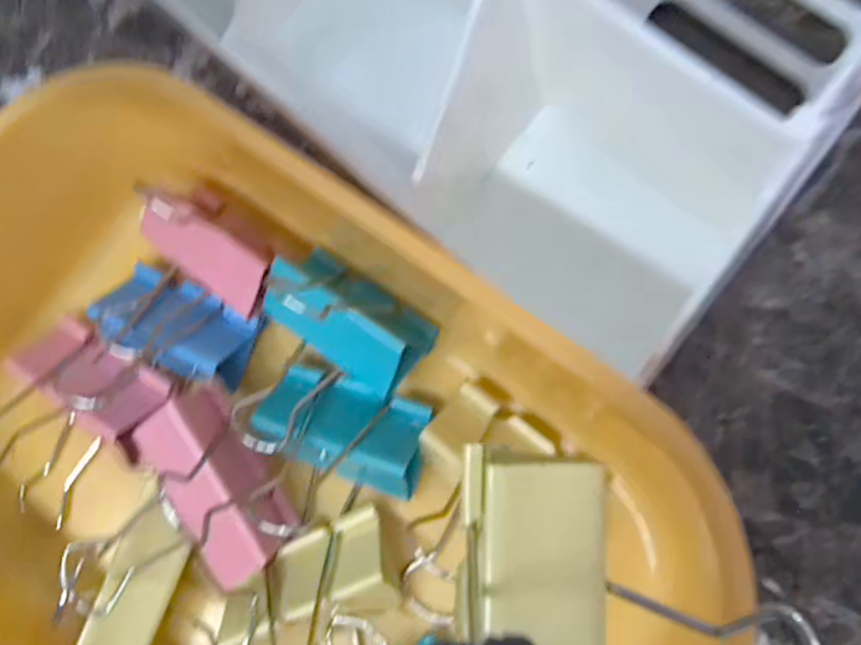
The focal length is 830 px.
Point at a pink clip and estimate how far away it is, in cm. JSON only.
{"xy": [196, 232], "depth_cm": 26.7}
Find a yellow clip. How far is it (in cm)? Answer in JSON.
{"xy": [362, 589], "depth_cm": 23.6}
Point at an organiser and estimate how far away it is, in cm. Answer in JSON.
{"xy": [586, 56], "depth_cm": 22.0}
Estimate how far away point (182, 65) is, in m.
0.319
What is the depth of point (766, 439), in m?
0.248
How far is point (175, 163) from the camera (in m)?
0.287
